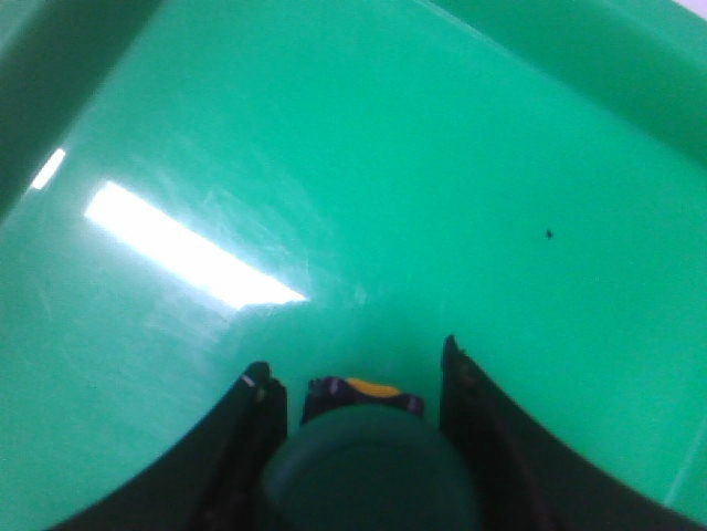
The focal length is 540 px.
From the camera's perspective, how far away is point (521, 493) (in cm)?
6.8

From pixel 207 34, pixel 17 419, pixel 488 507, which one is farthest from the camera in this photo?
pixel 207 34

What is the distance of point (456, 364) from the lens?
108 mm

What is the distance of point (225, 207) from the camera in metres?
0.173

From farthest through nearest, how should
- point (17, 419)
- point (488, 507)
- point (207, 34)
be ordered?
point (207, 34) > point (17, 419) > point (488, 507)

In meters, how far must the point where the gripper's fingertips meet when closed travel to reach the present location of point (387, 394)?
0.011

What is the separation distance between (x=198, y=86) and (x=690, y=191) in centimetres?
17.0

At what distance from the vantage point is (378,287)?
17.4 cm

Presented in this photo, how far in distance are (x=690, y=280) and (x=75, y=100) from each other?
0.207 m

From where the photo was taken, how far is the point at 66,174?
169 mm

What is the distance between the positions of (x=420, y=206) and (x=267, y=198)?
0.050 m

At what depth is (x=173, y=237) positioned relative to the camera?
0.170m

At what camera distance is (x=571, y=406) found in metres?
0.174

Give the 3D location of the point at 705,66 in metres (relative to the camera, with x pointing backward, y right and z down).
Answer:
(-0.163, 0.105, -0.055)

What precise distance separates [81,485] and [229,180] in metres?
0.099

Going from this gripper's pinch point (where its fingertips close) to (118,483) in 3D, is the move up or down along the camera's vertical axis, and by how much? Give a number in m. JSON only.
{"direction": "down", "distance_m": 0.035}

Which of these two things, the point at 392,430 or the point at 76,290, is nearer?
the point at 392,430

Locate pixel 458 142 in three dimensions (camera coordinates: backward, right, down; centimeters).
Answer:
(-18.3, 3.7, -3.7)

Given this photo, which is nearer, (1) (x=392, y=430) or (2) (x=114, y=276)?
(1) (x=392, y=430)

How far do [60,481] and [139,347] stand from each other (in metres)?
0.043

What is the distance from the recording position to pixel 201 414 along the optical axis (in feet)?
0.538

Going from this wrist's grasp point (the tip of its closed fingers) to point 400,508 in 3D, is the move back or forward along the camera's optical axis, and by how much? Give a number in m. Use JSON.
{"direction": "back", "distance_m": 0.029}

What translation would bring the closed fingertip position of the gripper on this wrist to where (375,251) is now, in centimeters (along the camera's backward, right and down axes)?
(-5.9, 0.5, -3.2)

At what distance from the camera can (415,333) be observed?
6.82 inches

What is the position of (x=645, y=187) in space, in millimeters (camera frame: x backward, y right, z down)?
(-187, 101, -22)

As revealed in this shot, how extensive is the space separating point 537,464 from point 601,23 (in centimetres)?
14.3
